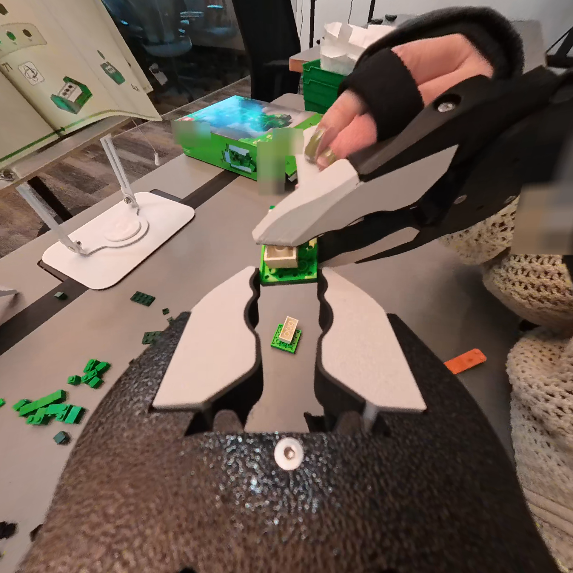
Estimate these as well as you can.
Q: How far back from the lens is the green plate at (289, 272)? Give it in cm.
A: 12.7 cm.
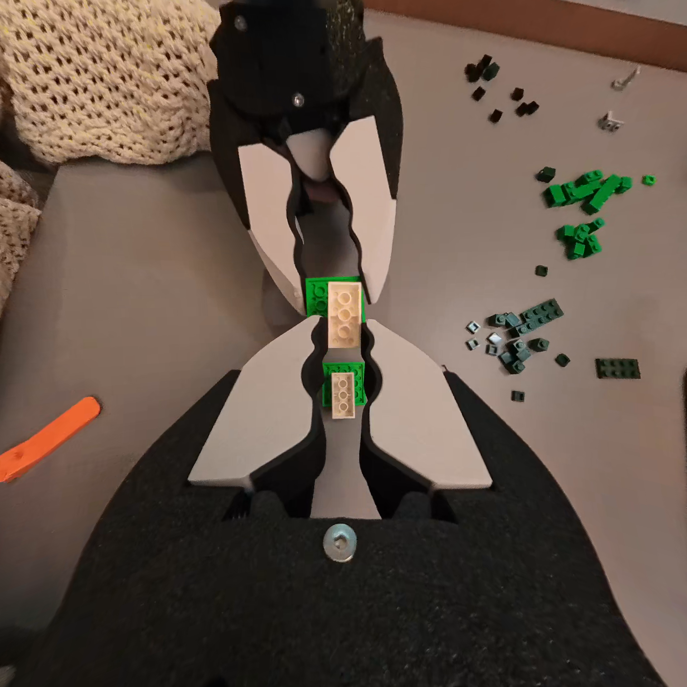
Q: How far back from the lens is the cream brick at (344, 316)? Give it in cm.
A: 14.1 cm.
